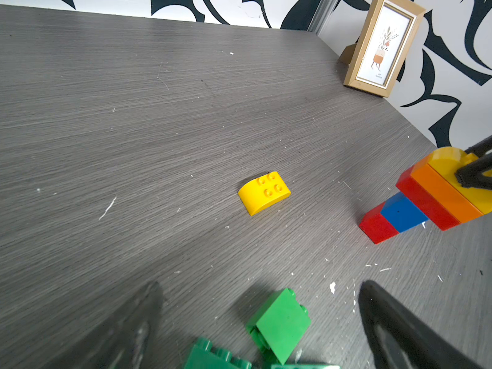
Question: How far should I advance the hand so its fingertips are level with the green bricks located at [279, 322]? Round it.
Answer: 3 cm

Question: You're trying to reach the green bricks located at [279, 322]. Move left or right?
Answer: Right

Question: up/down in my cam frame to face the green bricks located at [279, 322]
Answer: Down

